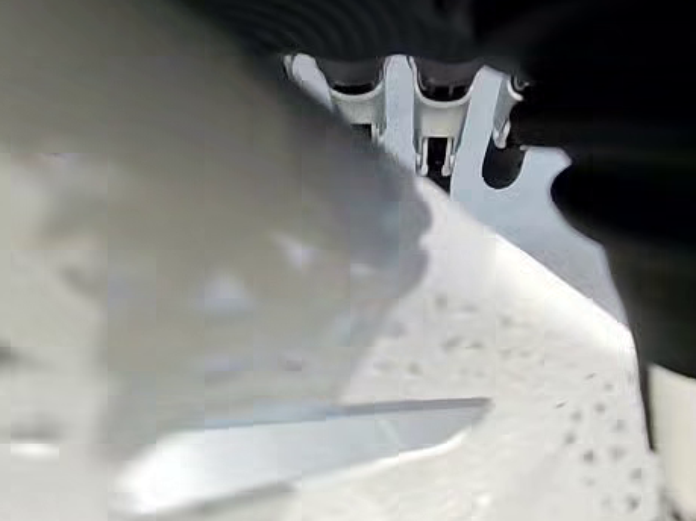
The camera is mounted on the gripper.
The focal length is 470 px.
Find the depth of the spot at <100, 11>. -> Around 11cm
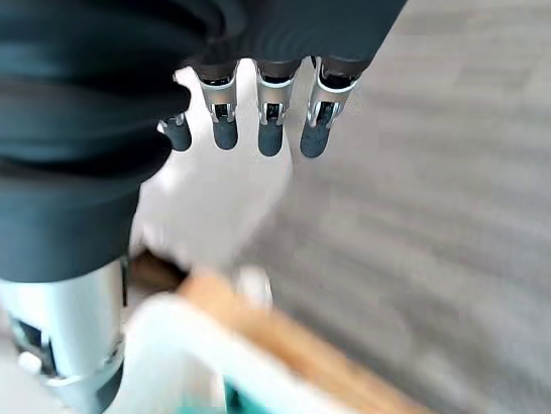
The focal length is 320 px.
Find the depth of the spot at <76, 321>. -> Around 7cm
